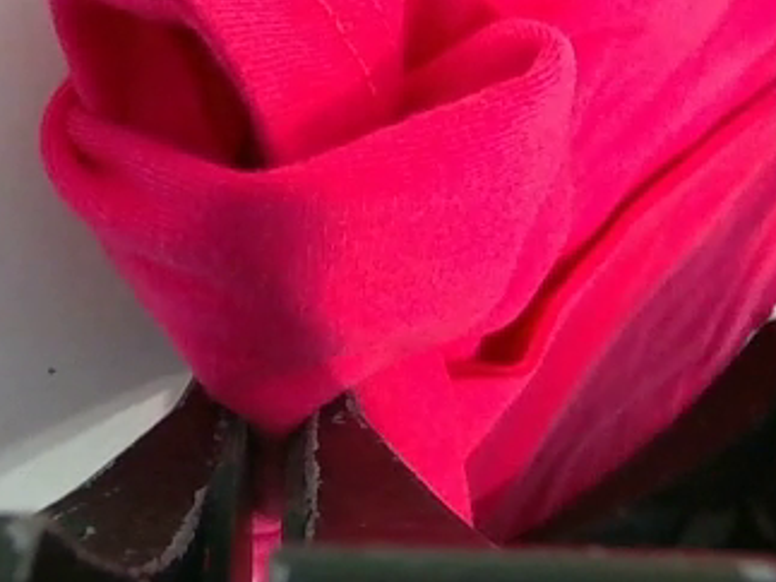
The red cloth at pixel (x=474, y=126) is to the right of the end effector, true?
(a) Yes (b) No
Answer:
a
